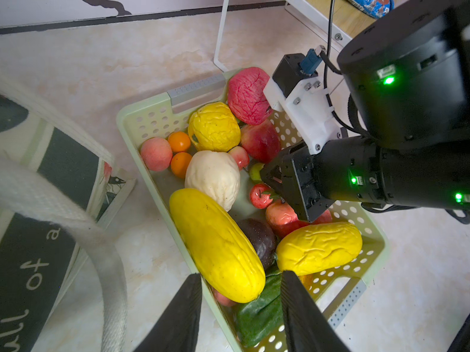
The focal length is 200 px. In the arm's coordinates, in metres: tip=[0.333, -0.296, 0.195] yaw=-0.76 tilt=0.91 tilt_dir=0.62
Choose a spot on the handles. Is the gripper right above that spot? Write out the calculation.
Handles: at (42, 198)
Spot straight below the gripper: (213, 278)
Offset right in the image ≈ -0.090 m
Offset up in the image ≈ 0.035 m
Image right, in the arm's axes = (cos(yaw), sin(yaw)) = (cos(-0.76), sin(-0.76)) = (0.725, -0.689)
Image up, in the arm's axes = (-sin(yaw), cos(yaw)) = (0.689, 0.725)
Move = offset right · image right + offset up · image up = -0.090 · (0.725, -0.689) + 0.035 · (0.689, 0.725) = (-0.041, 0.087) m
New position = tip + move = (0.333, -0.296) + (-0.041, 0.087) = (0.292, -0.209) m
Length of the move = √((-0.041)² + 0.087²) = 0.096 m
Lined up (within 0.02 m)? 0.096 ≥ 0.02, so no
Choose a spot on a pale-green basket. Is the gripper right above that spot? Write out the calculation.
Pale-green basket: at (142, 118)
Spot straight below the gripper: (213, 278)
Offset right in the image ≈ -0.089 m
Offset up in the image ≈ 0.159 m
Image right, in the arm's axes = (cos(yaw), sin(yaw)) = (cos(-0.76), sin(-0.76)) = (0.725, -0.689)
Image up, in the arm's axes = (-sin(yaw), cos(yaw)) = (0.689, 0.725)
Move = offset right · image right + offset up · image up = -0.089 · (0.725, -0.689) + 0.159 · (0.689, 0.725) = (0.045, 0.177) m
New position = tip + move = (0.333, -0.296) + (0.045, 0.177) = (0.378, -0.119) m
Length of the move = √(0.045² + 0.177²) = 0.183 m
Lined up (within 0.02 m)? 0.183 ≥ 0.02, so no
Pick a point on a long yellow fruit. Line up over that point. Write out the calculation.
Long yellow fruit: at (216, 245)
Spot straight below the gripper: (213, 278)
Offset right in the image ≈ 0.001 m
Offset up in the image ≈ 0.025 m
Image right, in the arm's axes = (cos(yaw), sin(yaw)) = (cos(-0.76), sin(-0.76)) = (0.725, -0.689)
Image up, in the arm's axes = (-sin(yaw), cos(yaw)) = (0.689, 0.725)
Move = offset right · image right + offset up · image up = 0.001 · (0.725, -0.689) + 0.025 · (0.689, 0.725) = (0.018, 0.017) m
New position = tip + move = (0.333, -0.296) + (0.018, 0.017) = (0.351, -0.279) m
Length of the move = √(0.018² + 0.017²) = 0.025 m
Lined up already (within 0.02 m)? 0.025 ≥ 0.02, so no
